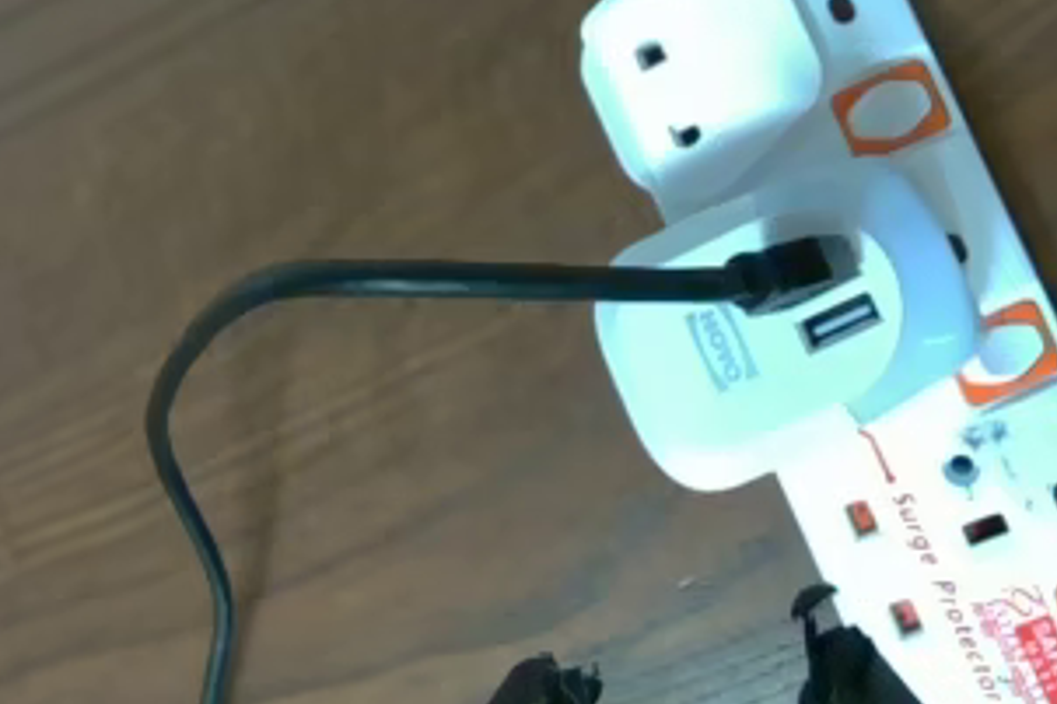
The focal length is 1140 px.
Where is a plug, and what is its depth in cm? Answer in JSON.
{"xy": [754, 380], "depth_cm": 20.7}
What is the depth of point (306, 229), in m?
0.297
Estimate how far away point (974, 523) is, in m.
0.230
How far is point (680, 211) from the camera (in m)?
0.242
